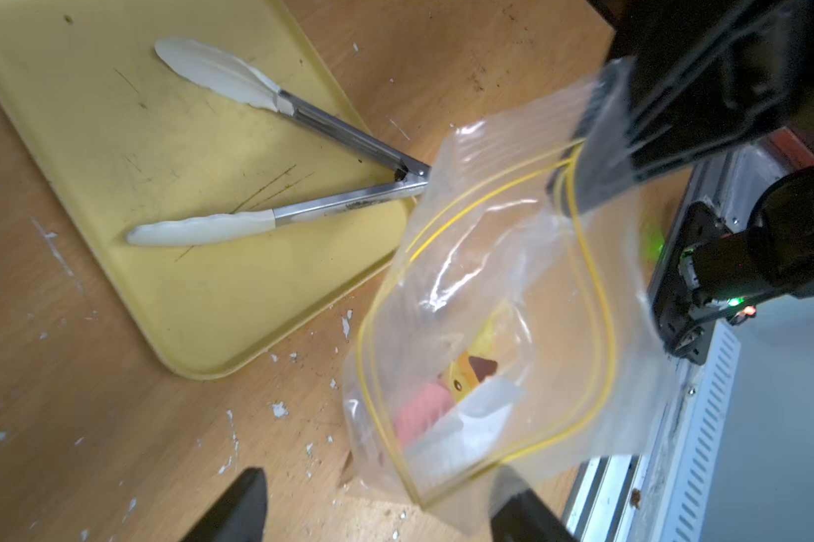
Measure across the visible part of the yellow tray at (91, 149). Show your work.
True span ≈ 23.5 cm
Opposite edges: (61, 204), (313, 47)
Span in pixels = √((313 − 61)² + (204 − 47)²) = 297 px
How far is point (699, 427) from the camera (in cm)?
33.4
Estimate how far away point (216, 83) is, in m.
0.267
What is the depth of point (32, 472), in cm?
18.5
